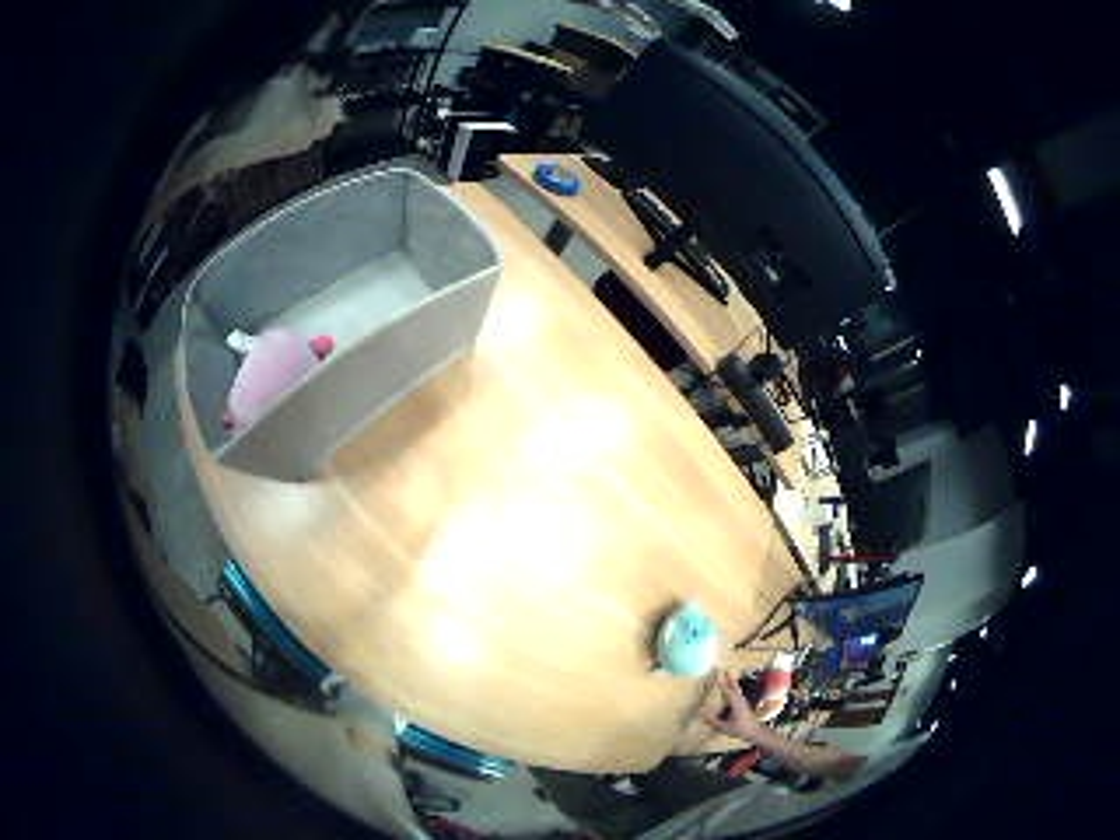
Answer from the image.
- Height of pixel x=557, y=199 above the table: 2.4 inches
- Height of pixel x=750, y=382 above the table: 4.4 inches
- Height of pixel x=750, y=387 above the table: 4.2 inches
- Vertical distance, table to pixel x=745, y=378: 4.3 inches
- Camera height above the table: 14.1 inches
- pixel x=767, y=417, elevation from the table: 4.1 inches
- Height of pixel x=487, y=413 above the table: 0.0 inches
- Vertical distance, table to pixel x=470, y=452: 0.0 inches
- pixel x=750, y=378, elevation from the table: 4.5 inches
